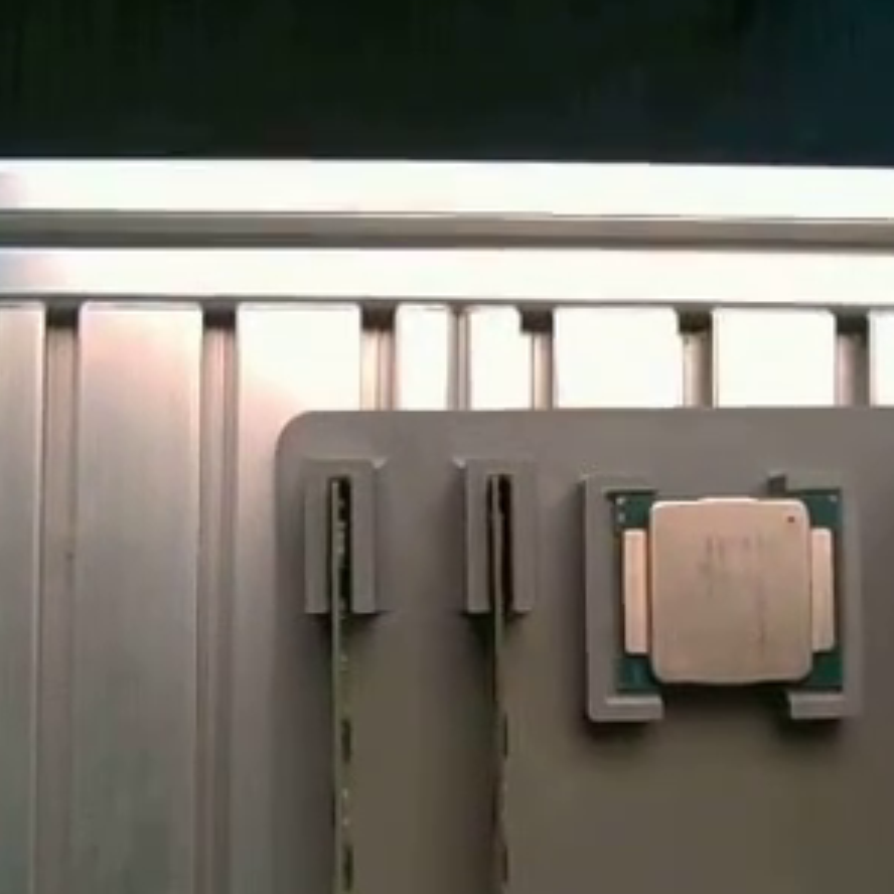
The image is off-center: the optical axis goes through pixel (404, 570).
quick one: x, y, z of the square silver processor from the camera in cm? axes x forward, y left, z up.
(27.5, -7.6, -1.2)
